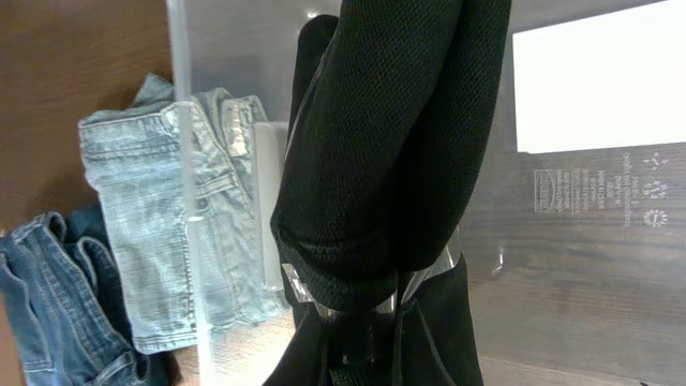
Q: Guess how far the spot at pixel <576, 224> is from the lens. I need it in mm. Digits only.
A: 200
Q: In terms of distance to the camera, which is greater: the spot at pixel <684, 236> or the spot at pixel <161, 245>?
A: spot at pixel <161, 245>
Q: the spot at pixel <292, 243> further than 100 mm from cam
A: no
Q: For the log: distance between the spot at pixel <161, 245> and the spot at pixel <576, 224> in mm? Digits only.
A: 333
Q: Which is nearer to us in this shot, the spot at pixel <168, 261> or the spot at pixel <298, 168>?
A: spot at pixel <298, 168>
Q: Estimate the distance that separates the spot at pixel <292, 243> and the spot at pixel <684, 236>. I need it in mm. Digits only.
A: 215
